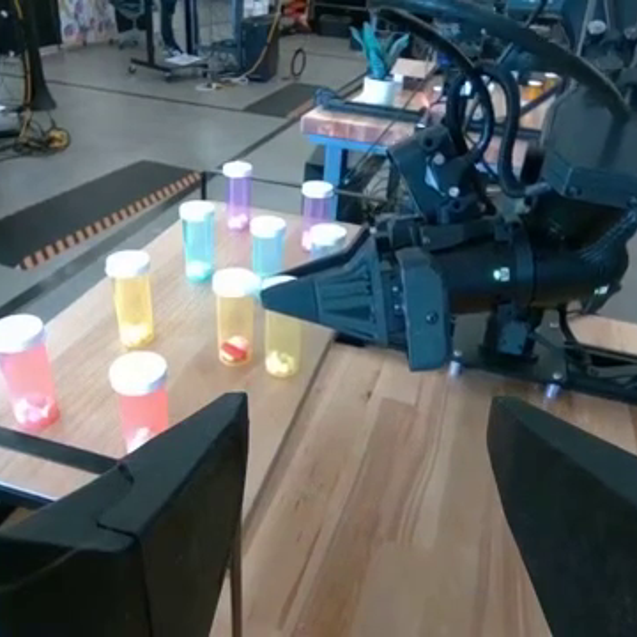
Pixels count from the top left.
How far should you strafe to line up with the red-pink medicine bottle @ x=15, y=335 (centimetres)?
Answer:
17.3 centimetres left
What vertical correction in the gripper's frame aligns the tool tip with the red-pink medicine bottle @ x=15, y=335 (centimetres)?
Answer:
5.1 centimetres down
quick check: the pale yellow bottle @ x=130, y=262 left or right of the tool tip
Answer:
Left
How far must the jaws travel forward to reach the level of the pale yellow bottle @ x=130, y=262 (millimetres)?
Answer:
265 millimetres
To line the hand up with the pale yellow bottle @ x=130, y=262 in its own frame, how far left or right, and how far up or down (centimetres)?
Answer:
13.9 centimetres left, then 3.4 centimetres down
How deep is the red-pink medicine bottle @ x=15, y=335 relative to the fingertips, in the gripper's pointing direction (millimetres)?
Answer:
179 millimetres
